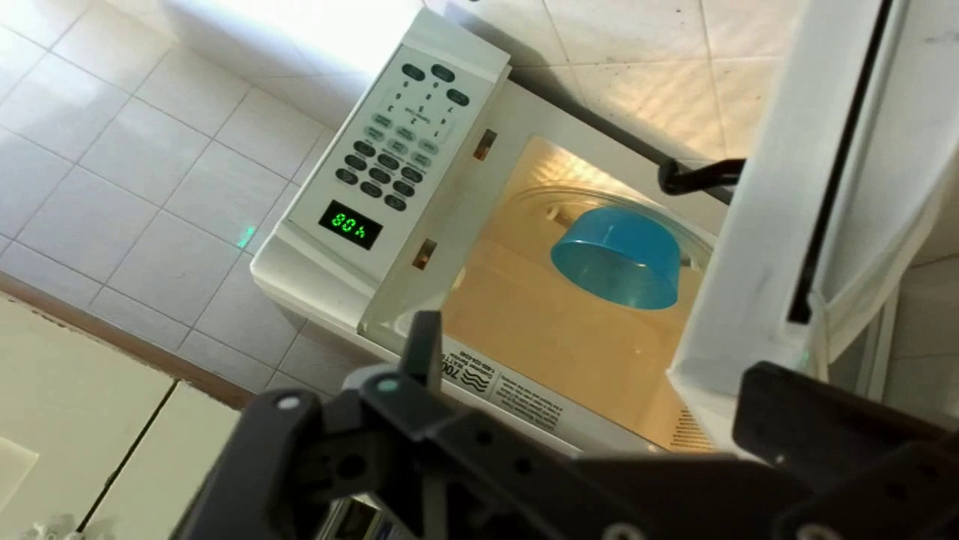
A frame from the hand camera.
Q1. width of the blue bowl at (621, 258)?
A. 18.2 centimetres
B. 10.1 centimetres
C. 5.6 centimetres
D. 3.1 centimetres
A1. B. 10.1 centimetres

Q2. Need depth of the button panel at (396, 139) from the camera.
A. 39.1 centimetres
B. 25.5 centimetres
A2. A. 39.1 centimetres

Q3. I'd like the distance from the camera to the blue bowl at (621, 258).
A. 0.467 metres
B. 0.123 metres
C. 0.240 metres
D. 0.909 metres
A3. A. 0.467 metres

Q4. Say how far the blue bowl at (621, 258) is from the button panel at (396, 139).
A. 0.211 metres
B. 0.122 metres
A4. A. 0.211 metres

